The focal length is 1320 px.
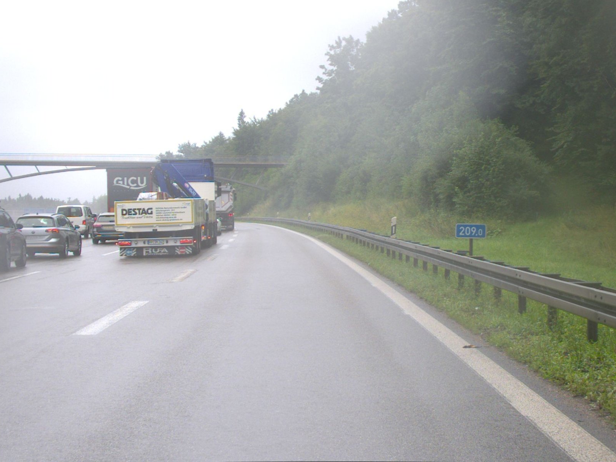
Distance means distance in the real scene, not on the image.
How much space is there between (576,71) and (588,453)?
5412 cm

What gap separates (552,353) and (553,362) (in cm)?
32

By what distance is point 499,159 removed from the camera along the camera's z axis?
56605 mm

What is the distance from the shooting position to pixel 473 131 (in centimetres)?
6466

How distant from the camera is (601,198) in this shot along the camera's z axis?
6081cm

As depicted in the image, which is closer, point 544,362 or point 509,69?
point 544,362

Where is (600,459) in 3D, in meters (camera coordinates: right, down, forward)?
(1.78, 1.38, 8.03)

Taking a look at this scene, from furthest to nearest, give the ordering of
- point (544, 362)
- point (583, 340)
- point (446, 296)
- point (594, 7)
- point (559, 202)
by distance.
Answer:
point (559, 202)
point (594, 7)
point (446, 296)
point (583, 340)
point (544, 362)

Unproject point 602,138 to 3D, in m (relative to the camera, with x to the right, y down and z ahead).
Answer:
(13.36, -4.16, 59.65)

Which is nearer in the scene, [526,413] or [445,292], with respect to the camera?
[526,413]

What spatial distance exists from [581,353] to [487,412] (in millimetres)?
3233

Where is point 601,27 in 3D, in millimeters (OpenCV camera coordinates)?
(12184, -8385, 54654)

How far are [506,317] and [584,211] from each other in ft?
139

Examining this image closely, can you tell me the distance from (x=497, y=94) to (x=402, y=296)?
49332mm

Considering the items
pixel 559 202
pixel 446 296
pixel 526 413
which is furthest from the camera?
pixel 559 202

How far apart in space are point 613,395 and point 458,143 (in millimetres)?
53264

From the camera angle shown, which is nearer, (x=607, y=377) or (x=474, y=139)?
(x=607, y=377)

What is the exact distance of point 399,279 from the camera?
27.8 meters

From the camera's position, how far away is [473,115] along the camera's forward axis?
2697 inches

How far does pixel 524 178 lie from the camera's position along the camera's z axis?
57744 mm

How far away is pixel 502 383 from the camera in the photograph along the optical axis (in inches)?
447

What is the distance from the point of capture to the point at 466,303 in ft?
63.0

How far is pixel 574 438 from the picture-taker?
8.76 m
